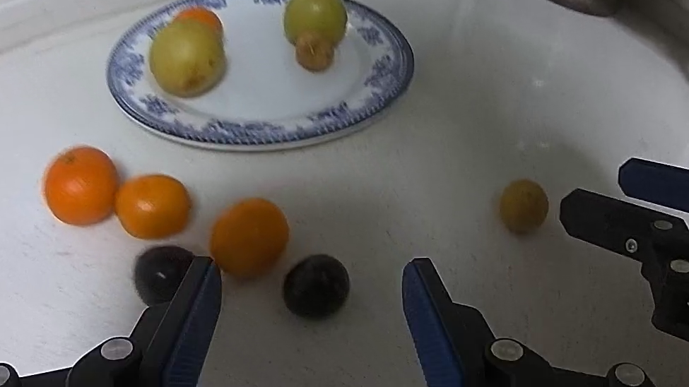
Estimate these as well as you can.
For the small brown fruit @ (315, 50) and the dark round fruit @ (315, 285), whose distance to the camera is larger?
the small brown fruit

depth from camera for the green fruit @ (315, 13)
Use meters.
0.298 m

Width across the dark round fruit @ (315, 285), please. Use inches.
1.1 in

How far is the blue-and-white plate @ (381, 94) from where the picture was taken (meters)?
0.264 m

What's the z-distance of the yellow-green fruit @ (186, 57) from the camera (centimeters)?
24.4 cm

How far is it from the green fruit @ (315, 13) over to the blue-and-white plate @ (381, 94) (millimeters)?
83 mm

